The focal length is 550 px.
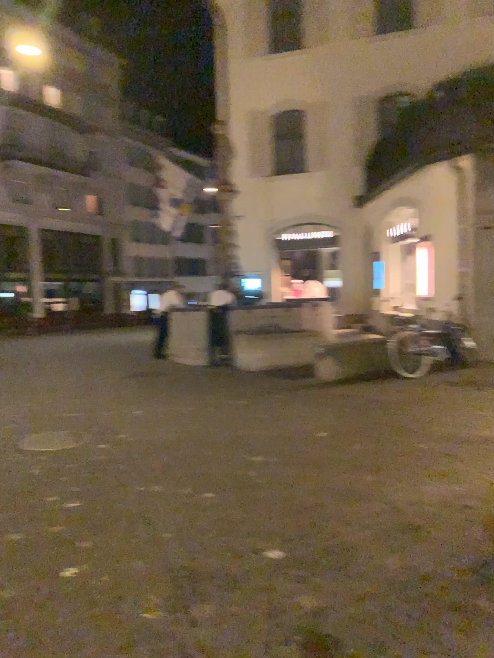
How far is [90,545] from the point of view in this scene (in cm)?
335

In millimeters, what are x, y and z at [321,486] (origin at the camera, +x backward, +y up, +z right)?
(-4016, -1206, 556)

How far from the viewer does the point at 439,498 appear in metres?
3.66

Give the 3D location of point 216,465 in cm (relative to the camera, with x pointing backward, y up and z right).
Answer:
(-463, -122, -25)

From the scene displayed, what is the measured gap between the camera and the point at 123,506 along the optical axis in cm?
392

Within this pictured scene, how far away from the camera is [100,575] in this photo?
118 inches

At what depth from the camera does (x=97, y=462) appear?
4.88m

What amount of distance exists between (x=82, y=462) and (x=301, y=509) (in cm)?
221

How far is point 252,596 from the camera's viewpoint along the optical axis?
273 centimetres

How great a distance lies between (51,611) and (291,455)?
2438 mm

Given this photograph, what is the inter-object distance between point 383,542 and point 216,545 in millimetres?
980

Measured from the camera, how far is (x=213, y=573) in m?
2.97

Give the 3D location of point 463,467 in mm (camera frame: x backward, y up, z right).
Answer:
(-4113, -1099, 1634)

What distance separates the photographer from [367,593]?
2.68 metres

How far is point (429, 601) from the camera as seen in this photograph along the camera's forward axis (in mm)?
2582
